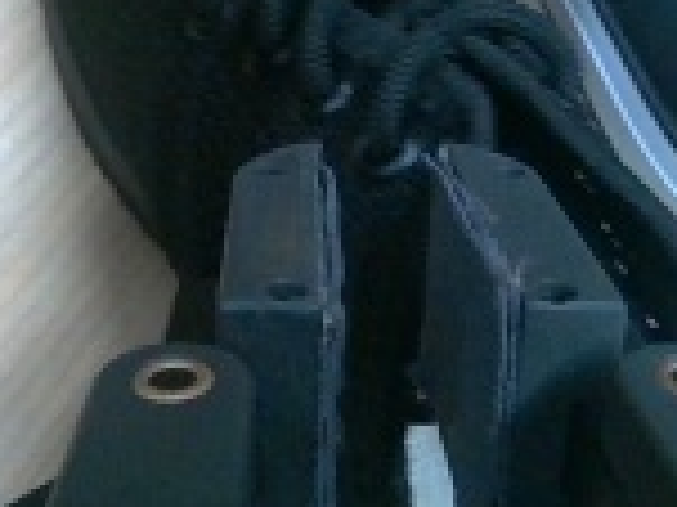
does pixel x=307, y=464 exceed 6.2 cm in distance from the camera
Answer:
yes
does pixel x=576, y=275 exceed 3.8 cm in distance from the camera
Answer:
yes
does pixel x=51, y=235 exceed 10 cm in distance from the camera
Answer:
yes
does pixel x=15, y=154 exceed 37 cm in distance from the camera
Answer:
no
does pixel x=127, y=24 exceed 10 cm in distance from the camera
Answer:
yes
